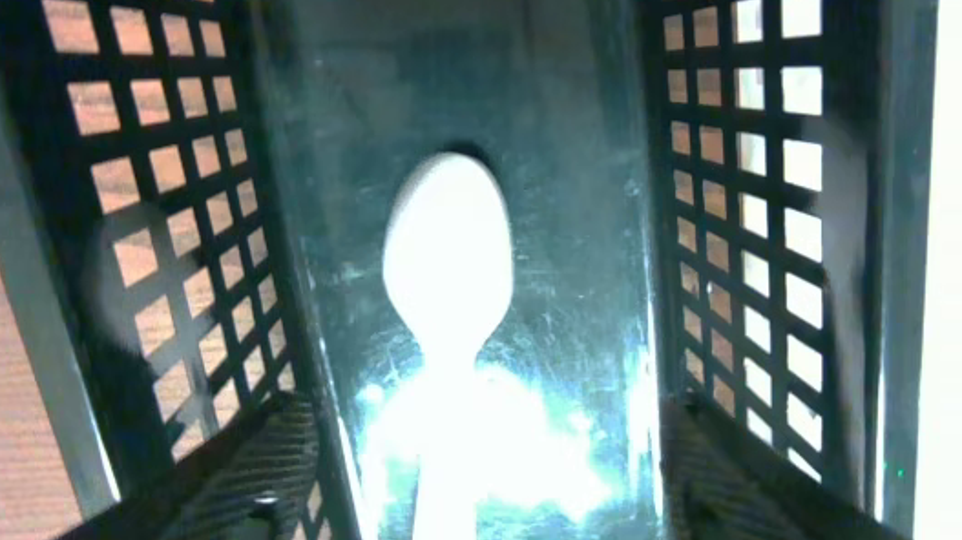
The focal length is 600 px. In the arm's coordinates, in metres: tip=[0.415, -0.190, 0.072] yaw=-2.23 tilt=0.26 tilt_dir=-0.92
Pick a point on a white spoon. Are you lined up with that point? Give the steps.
White spoon: pixel (446, 247)
Spot straight below the gripper: (459, 304)
Offset right in the picture: about -0.004 m
Offset up in the picture: about 0.015 m
Picture right, in the arm's axes = (cos(yaw), sin(yaw)) = (cos(-2.23), sin(-2.23)) = (-0.612, -0.790)
Picture up, in the arm's axes = (-sin(yaw), cos(yaw)) = (0.790, -0.612)
Move = offset right * picture right + offset up * picture up = -0.004 * (-0.612, -0.790) + 0.015 * (0.790, -0.612) = (0.014, -0.006) m
Target = tip + move = (0.415, -0.190) + (0.014, -0.006) = (0.429, -0.196) m
Length of the move = sqrt(0.014^2 + (-0.006)^2) = 0.015 m
Lined up (within 0.02 m)? 0.015 < 0.02, so yes
